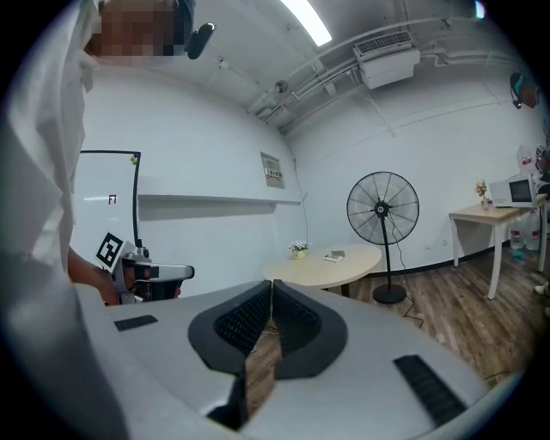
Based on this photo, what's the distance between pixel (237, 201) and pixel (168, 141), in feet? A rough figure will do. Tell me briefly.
I'd say 3 ft.
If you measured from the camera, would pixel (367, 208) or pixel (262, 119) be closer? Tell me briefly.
Looks like pixel (367, 208).
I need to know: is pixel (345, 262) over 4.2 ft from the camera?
no
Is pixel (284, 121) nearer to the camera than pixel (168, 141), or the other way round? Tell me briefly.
Pixel (168, 141) is nearer.
